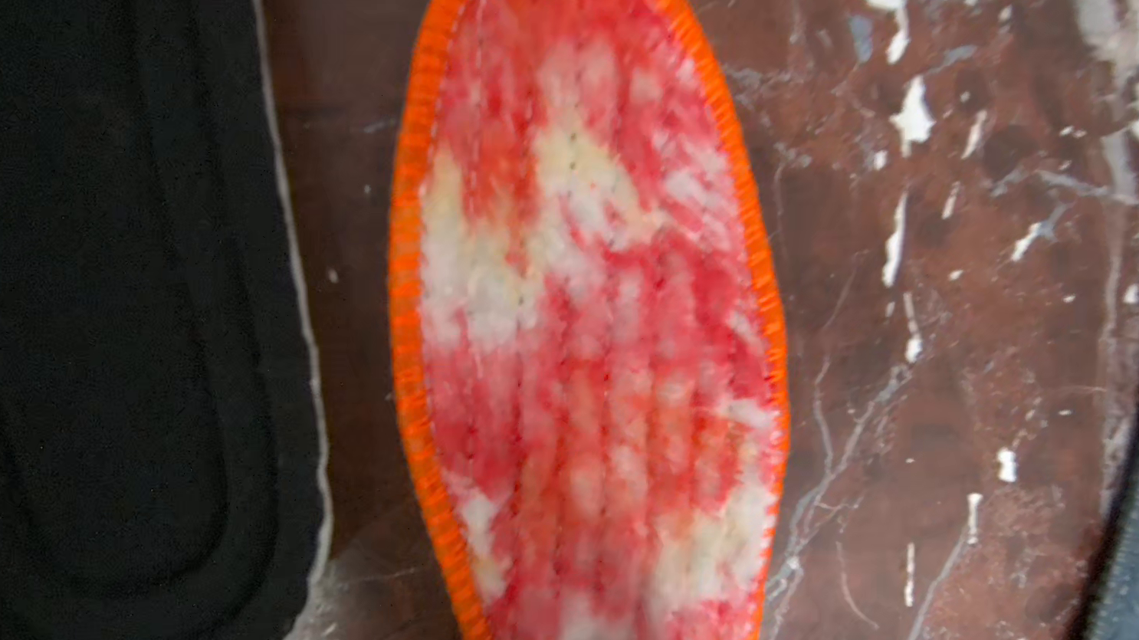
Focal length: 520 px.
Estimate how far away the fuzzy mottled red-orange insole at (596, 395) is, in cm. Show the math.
Real span ≈ 7.4 cm
Edge pixels: (397, 403), (786, 389)
Span in the image = √((786 − 397)² + (403 − 389)²) = 389 px
Depth = focal length × real span ÷ span in the image = 520 × 7.4 ÷ 389 = 9.9 cm
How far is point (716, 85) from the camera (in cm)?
9.5
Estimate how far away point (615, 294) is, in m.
0.095
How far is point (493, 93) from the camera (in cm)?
8.6
